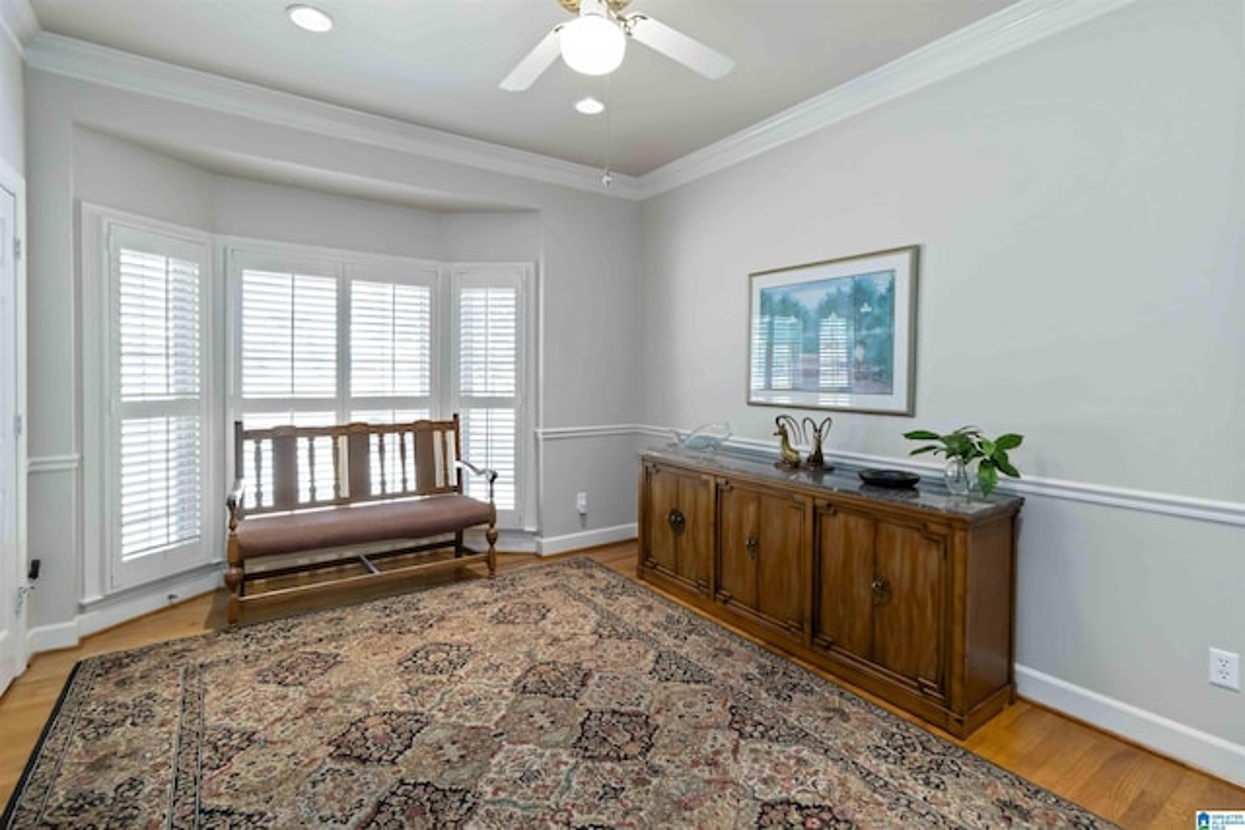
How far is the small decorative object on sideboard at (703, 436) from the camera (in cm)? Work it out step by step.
Opposite edges: (674, 435), (730, 435)
Physical size: about 36.4 cm
Size in pixels = 730 - 674 = 56 px
Focal length: about 610 px
Depth = focal length * physical size / size in pixels = 610 * 36.4 / 56 = 396.5 cm
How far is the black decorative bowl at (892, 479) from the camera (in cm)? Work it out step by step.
Opposite edges: (857, 475), (920, 479)
Physical size: about 27.9 cm
Size in pixels = sqrt((920 - 857)^2 + (479 - 475)^2) = 63 px
Depth = focal length * physical size / size in pixels = 610 * 27.9 / 63 = 270.1 cm
